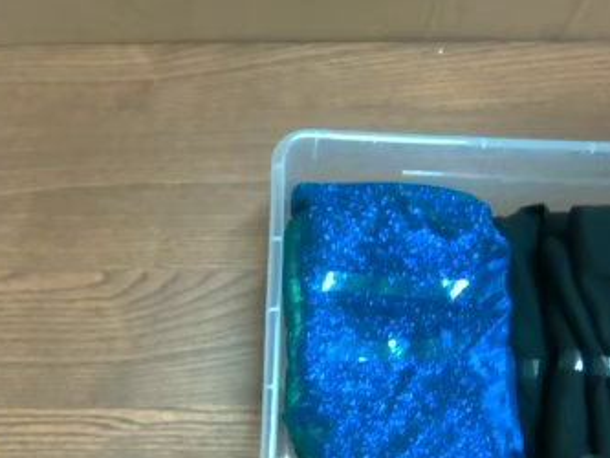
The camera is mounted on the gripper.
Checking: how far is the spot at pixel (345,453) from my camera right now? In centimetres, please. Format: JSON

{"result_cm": 38.4}

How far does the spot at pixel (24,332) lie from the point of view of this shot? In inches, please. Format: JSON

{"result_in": 20.0}

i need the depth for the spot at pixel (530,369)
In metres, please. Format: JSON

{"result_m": 0.427}

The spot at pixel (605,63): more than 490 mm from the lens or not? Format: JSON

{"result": true}

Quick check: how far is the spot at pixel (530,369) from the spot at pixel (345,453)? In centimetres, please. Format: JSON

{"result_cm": 14.8}

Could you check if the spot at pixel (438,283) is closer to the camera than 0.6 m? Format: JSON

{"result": true}

